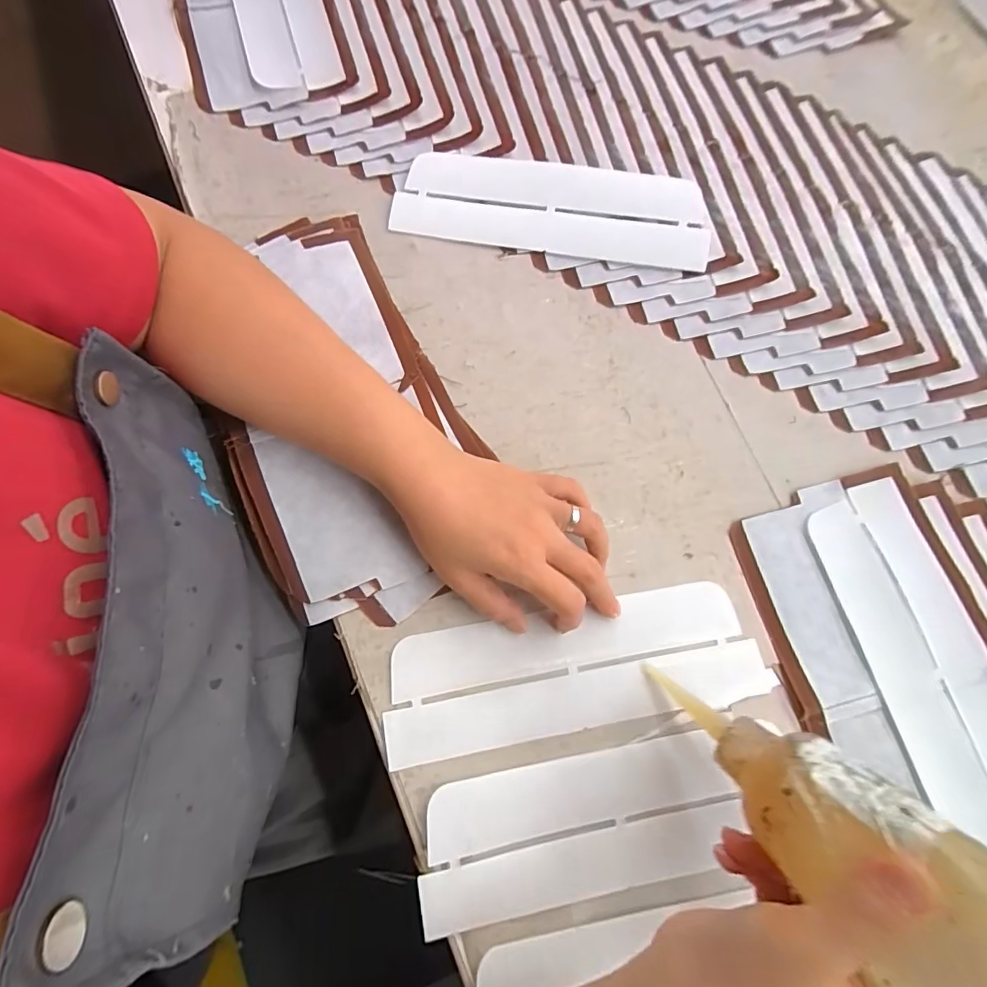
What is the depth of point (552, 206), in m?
0.35
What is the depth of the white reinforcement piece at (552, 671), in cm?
29.2
